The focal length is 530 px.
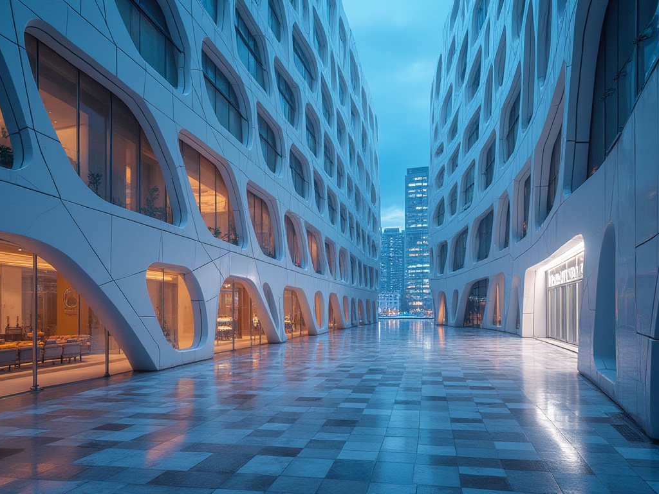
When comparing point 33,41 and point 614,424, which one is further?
point 33,41

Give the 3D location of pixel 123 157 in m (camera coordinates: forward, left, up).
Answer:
(13.37, 5.20, 2.25)

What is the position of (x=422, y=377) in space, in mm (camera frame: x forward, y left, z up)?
(12388, -2138, -3004)

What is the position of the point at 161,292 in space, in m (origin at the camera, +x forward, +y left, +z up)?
(14.64, 4.65, -1.25)

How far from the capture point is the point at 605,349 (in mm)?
10821

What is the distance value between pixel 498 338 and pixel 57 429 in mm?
22638

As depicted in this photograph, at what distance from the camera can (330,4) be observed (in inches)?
1571

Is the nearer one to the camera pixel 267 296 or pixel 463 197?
pixel 267 296

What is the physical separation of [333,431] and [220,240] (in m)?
12.0

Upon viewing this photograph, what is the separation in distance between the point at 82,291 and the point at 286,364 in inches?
241

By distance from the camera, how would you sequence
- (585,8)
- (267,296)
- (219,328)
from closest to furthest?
(585,8)
(219,328)
(267,296)

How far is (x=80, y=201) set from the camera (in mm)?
10669

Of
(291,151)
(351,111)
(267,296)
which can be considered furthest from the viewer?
(351,111)

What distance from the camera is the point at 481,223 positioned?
3861 cm

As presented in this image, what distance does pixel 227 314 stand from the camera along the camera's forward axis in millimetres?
20223

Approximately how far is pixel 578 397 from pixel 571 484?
505cm

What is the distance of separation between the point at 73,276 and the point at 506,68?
2499 centimetres

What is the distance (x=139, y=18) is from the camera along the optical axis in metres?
13.9

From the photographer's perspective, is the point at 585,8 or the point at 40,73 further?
the point at 585,8

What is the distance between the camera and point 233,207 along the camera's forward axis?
20.2 metres

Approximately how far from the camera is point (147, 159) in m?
14.5

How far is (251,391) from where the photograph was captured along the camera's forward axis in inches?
407

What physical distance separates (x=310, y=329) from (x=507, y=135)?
1552 cm
